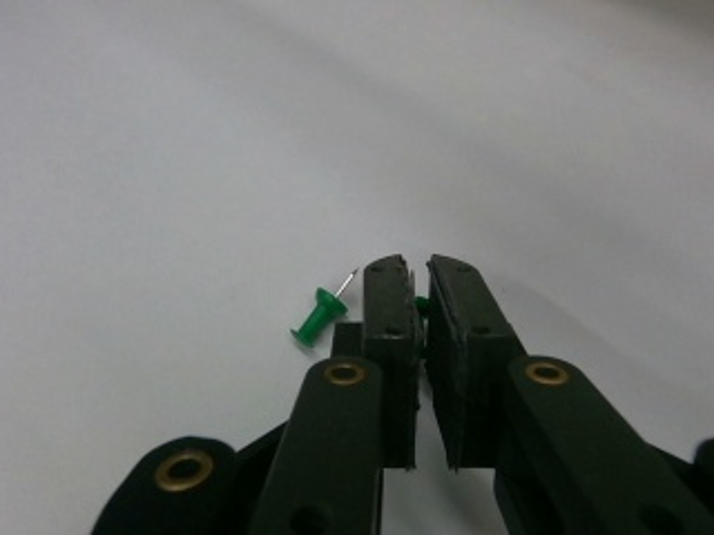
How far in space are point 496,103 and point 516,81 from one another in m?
0.011

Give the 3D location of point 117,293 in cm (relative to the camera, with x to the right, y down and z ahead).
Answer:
(-6.2, 0.7, 12.7)

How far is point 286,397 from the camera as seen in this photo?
0.109 metres

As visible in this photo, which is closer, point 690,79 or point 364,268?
point 364,268

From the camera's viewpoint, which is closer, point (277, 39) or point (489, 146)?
point (489, 146)

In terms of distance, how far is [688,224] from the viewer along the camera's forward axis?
0.117 meters

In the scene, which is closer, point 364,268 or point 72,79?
point 364,268

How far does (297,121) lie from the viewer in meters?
0.149

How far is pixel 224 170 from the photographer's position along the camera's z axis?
14.2 cm

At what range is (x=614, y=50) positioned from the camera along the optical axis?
0.488ft

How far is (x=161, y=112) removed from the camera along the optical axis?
6.19 inches

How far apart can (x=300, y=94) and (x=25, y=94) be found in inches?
3.80

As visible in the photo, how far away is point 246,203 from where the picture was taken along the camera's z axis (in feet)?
0.445

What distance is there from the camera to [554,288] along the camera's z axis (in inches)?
4.45

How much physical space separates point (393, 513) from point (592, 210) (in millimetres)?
87

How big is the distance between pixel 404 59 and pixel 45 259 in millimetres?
122

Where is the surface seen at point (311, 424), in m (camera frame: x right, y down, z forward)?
(-0.006, 0.020, 0.061)

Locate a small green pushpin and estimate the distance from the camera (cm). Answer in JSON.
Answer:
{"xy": [322, 317], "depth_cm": 11.5}
